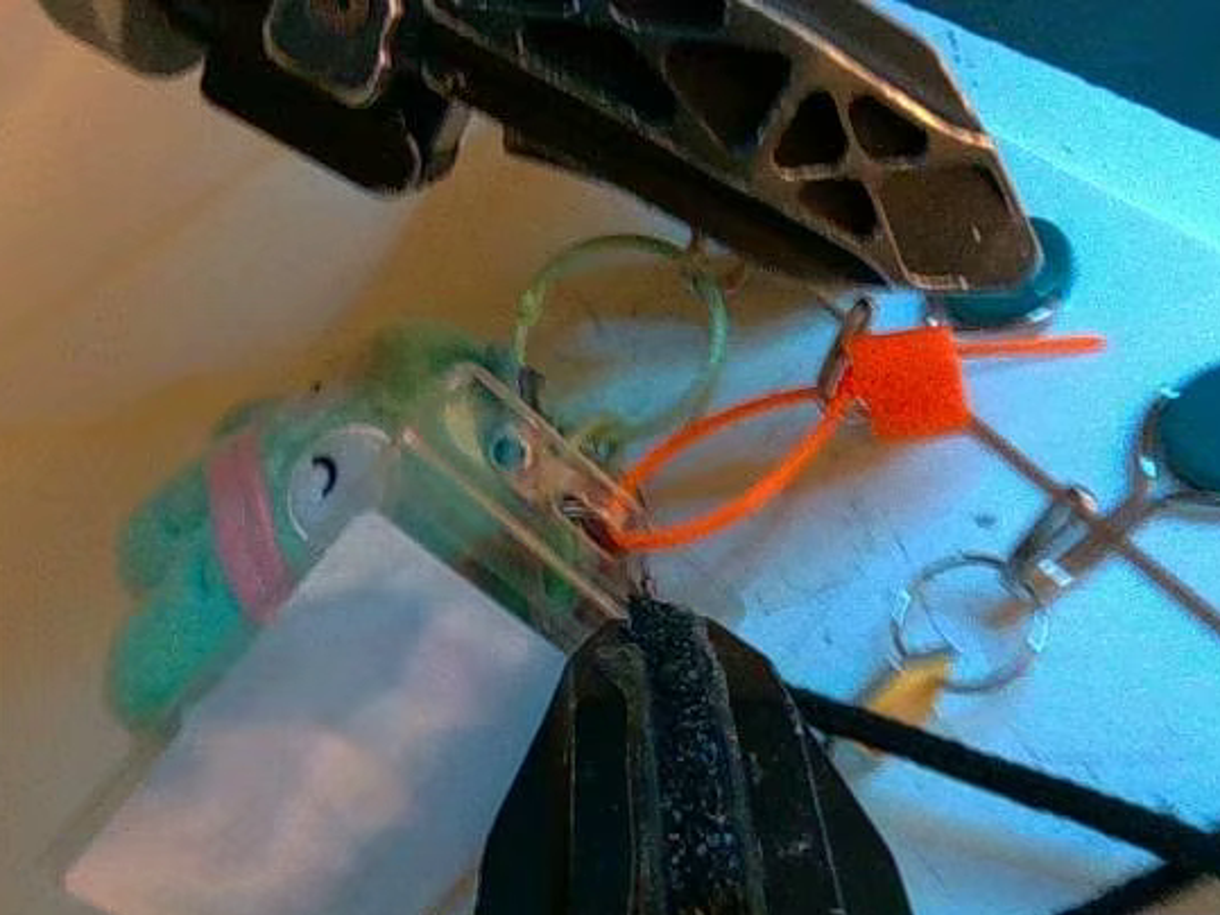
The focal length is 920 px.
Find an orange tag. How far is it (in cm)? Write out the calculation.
Position in the image: (908, 383)
Edges: (851, 391), (963, 375)
Size in pixels = √((963 - 851)² + (391 - 375)²) = 113 px
Actual size ≈ 1.4 cm
Distance from the camera = focal length · actual size / size in pixels = 920 · 1.4 / 113 = 11.4 cm
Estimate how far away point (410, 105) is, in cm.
10.2
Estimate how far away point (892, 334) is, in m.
0.124
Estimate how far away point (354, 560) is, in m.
0.116
